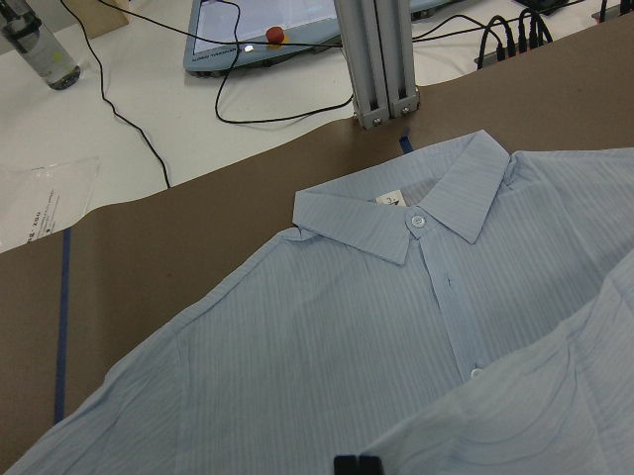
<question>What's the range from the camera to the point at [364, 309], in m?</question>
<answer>0.402m</answer>
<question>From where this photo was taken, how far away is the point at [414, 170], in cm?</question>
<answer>46.3cm</answer>
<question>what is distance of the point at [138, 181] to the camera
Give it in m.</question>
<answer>0.706m</answer>
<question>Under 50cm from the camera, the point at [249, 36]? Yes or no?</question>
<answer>no</answer>
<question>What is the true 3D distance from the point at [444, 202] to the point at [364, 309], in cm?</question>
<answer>13.0cm</answer>
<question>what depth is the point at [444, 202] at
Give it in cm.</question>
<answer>43.7cm</answer>
